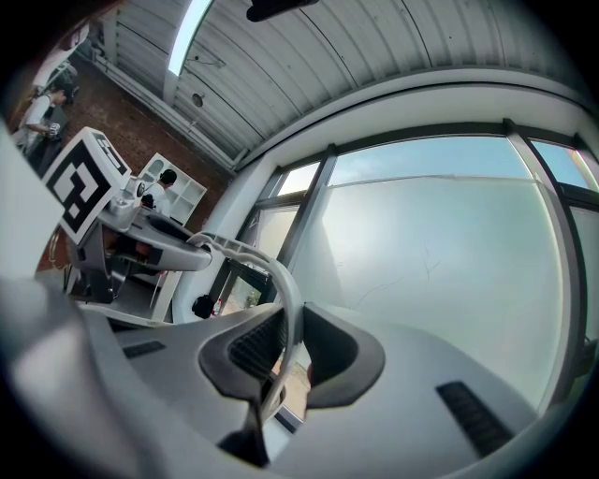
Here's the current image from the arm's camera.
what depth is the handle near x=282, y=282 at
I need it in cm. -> 9.9 cm
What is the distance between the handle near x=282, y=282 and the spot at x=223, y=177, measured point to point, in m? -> 2.878 m
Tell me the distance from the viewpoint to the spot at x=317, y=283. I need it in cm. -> 81.0 cm
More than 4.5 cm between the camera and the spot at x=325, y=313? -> Yes
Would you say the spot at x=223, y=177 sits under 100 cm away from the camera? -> No
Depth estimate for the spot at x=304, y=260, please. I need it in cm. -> 95.5 cm
